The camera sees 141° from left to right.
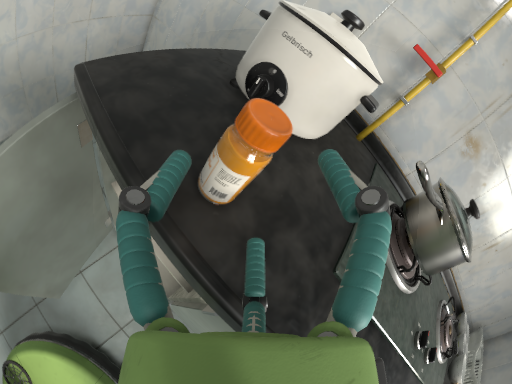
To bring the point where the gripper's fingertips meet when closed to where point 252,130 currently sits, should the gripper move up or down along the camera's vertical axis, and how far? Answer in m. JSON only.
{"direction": "up", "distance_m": 0.042}

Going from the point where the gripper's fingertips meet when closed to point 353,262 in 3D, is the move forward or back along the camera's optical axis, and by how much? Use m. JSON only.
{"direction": "back", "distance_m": 0.070}

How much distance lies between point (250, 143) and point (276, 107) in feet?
0.12

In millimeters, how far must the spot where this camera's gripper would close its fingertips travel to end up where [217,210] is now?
80

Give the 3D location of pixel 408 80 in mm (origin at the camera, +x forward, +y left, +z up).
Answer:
(393, -408, 298)

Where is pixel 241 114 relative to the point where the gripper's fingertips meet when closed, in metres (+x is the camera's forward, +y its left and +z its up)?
(0.004, 0.009, 0.055)

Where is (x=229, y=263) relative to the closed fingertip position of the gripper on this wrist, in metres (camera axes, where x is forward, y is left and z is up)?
(0.050, 0.023, -0.062)

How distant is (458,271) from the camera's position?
47.6 centimetres

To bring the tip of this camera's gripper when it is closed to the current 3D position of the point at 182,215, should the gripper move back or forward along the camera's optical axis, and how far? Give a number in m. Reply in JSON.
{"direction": "forward", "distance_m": 0.048}

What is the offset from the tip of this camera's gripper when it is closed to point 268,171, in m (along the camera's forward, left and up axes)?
(0.134, -0.017, 0.029)

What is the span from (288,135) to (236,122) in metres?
0.04

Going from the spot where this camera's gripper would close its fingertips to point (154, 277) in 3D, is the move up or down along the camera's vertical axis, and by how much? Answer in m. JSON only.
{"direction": "down", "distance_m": 0.025}

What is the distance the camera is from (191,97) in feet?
0.85

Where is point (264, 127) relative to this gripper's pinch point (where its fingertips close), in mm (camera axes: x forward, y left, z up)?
(-5, -6, 43)

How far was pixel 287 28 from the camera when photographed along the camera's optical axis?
20.8cm

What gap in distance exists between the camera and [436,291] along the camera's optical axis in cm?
40.5

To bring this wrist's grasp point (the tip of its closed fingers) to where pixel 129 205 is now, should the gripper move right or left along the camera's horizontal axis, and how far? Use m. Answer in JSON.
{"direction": "left", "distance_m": 0.047}

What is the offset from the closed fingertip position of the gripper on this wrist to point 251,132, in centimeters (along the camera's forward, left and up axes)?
(0.0, 0.2, 4.1)

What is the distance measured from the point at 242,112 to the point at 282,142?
0.03 m

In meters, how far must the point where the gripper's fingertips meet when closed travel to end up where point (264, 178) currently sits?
0.13
